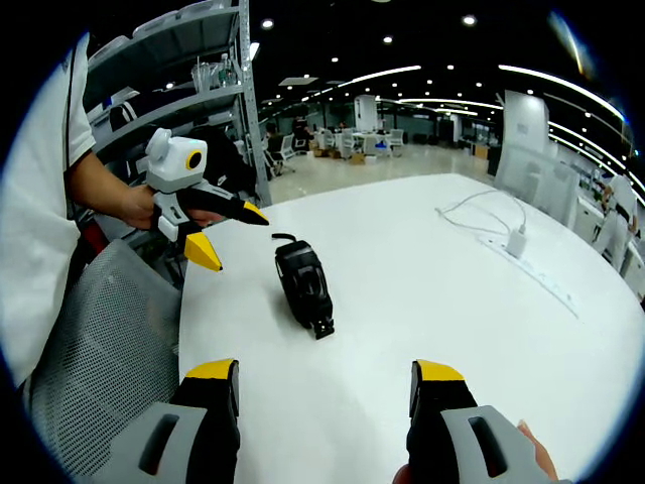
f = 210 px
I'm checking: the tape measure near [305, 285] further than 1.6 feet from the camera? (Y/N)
N
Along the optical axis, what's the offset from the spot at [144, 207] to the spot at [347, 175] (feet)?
9.5
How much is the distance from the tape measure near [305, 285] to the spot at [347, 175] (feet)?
10.3
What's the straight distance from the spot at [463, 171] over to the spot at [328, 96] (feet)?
12.7
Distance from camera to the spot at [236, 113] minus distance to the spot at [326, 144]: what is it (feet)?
-10.4
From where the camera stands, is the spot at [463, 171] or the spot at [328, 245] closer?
spot at [328, 245]
